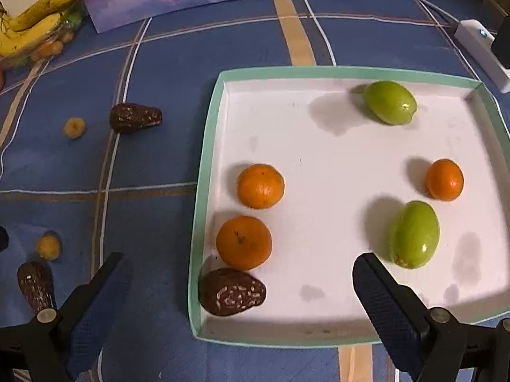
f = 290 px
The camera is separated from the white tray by 17.8 centimeters.
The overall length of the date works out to 4.6 centimeters.
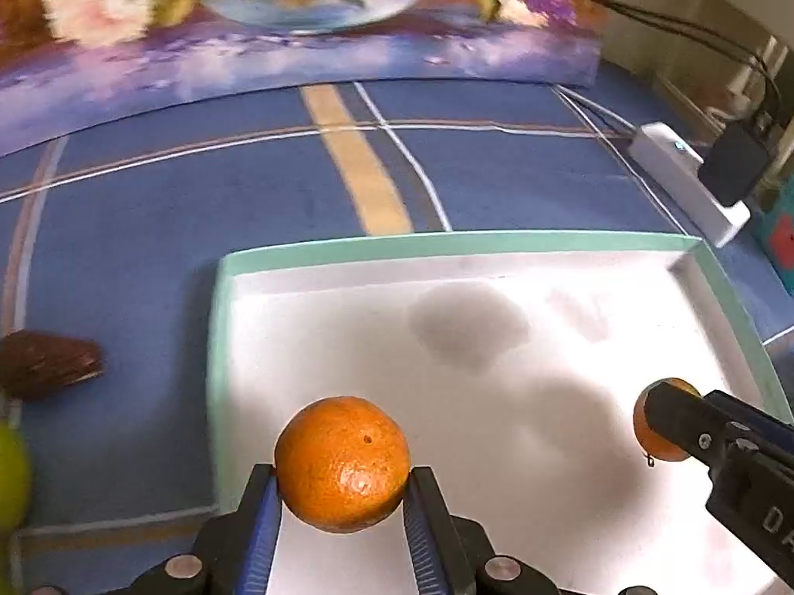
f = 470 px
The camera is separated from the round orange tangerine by 10.5 centimeters.
